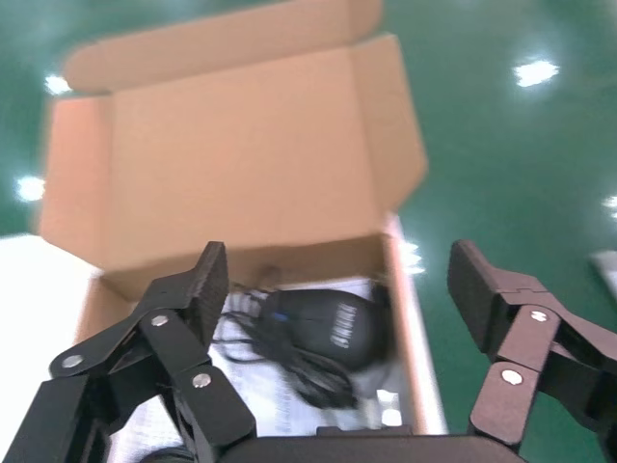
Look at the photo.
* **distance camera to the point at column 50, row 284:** 34.6 centimetres
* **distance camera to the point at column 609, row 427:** 9.1 centimetres
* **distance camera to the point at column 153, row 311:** 11.1 centimetres
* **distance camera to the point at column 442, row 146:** 36.6 centimetres
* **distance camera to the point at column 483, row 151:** 35.7 centimetres
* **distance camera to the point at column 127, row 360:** 9.8 centimetres
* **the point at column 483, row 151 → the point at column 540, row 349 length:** 30.0 centimetres
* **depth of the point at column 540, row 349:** 9.0 centimetres
